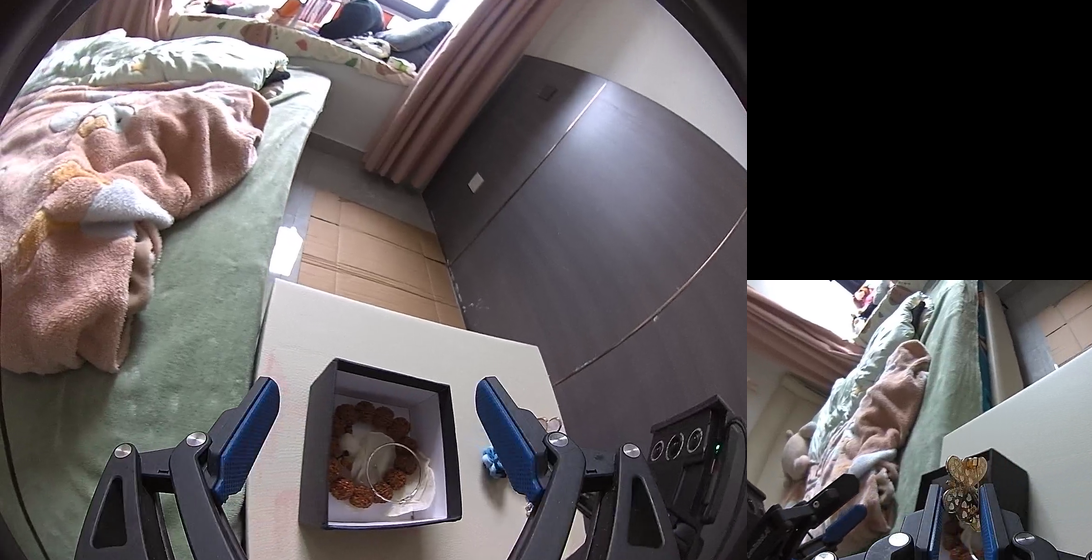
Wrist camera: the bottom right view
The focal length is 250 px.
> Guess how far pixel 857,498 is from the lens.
Around 17.0 in.
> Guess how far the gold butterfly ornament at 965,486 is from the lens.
Around 4.6 in.
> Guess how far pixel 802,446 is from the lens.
Around 60.0 in.
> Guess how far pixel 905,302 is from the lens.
Around 39.5 in.
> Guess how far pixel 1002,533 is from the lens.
Around 3.0 in.
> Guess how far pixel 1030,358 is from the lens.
Around 40.3 in.
